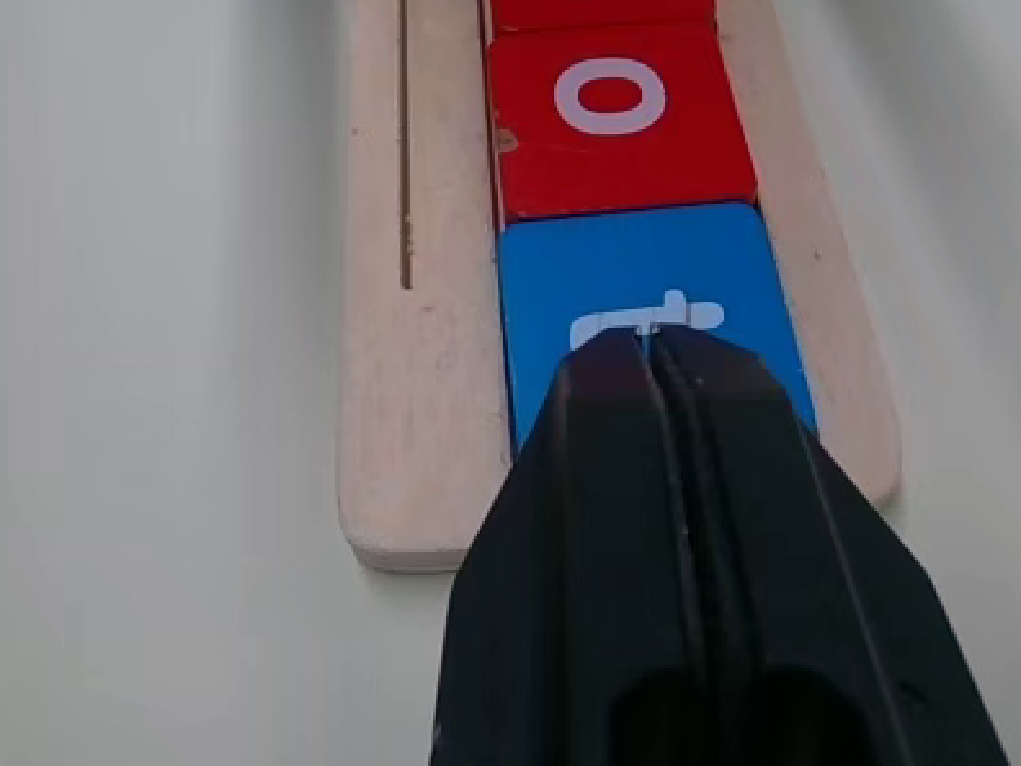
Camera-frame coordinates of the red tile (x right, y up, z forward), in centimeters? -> (0.9, 1.9, 13.1)
